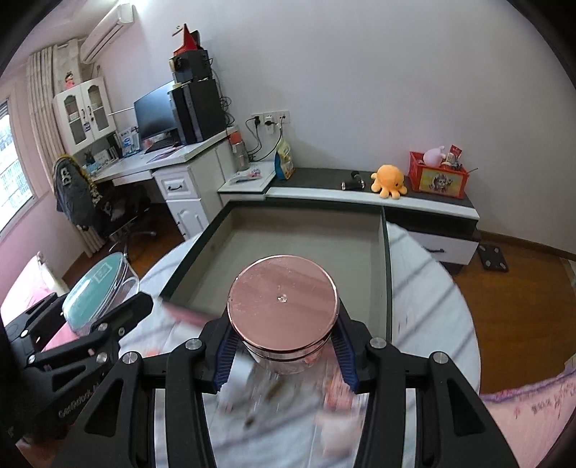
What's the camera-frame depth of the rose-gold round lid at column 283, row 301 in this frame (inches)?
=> About 3.7 inches.
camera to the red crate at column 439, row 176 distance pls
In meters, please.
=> About 0.910 meters.
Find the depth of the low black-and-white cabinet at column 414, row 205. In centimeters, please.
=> About 92.6 centimeters.
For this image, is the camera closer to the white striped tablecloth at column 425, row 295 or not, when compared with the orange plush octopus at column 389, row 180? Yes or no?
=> Yes.
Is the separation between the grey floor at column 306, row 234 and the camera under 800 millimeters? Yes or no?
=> Yes.
